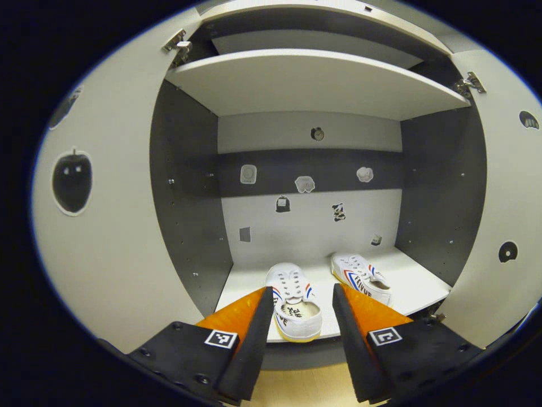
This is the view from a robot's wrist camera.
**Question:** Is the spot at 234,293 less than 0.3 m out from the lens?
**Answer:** Yep.

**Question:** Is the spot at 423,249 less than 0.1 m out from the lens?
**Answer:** Nope.

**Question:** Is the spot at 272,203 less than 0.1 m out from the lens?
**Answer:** Nope.

